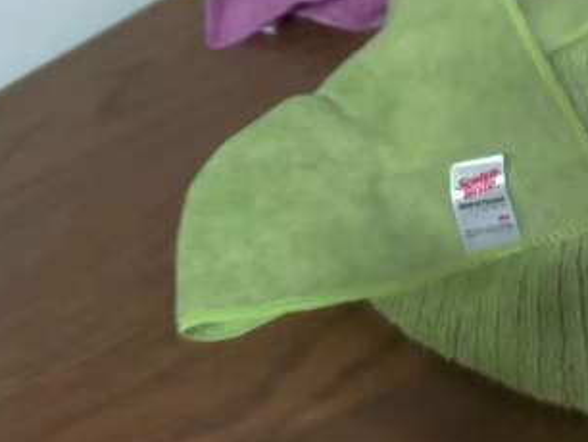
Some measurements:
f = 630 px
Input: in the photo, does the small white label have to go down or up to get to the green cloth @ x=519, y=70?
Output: Up.
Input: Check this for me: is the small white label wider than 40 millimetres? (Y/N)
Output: N.
